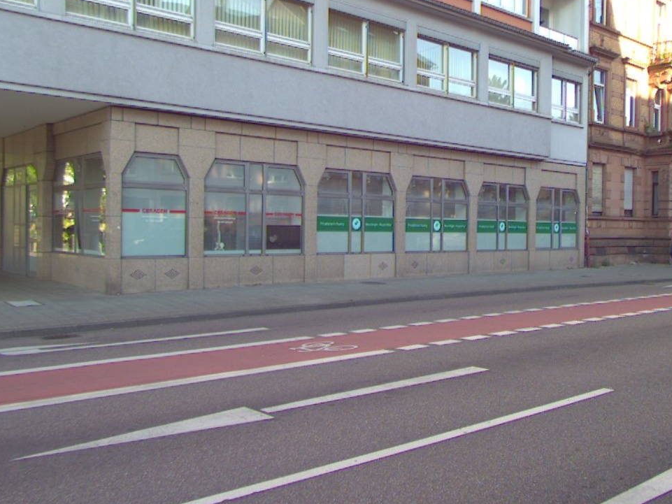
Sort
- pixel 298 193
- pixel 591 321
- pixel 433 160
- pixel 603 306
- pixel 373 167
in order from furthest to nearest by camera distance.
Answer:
1. pixel 433 160
2. pixel 373 167
3. pixel 298 193
4. pixel 603 306
5. pixel 591 321

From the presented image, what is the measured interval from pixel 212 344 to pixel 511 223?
16.6 m

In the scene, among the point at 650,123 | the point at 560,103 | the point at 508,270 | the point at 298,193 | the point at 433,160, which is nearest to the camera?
the point at 298,193

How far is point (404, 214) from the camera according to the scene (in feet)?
68.2

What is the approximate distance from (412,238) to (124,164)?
9.25 m

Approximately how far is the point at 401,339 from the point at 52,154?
1193cm

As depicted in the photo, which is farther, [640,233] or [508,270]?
[640,233]

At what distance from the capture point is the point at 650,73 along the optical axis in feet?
100

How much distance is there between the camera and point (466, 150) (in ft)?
73.8

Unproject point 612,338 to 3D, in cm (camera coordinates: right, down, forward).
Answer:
(400, 121, 997)

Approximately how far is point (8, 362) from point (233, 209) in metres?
9.04

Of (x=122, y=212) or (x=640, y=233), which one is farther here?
(x=640, y=233)

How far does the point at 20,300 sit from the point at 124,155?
363cm

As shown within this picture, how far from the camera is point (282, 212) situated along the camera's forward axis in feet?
59.7

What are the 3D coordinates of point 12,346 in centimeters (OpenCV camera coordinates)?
(-449, 126, 985)

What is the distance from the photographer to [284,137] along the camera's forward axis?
18.0 m

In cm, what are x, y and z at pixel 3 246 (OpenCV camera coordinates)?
(-1002, -17, 2129)

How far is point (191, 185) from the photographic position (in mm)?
16313

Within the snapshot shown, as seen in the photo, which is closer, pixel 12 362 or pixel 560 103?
pixel 12 362

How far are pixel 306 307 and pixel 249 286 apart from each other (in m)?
2.73

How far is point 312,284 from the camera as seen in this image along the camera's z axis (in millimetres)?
17557

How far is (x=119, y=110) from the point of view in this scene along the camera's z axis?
49.8 ft

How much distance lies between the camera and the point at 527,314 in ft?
42.8
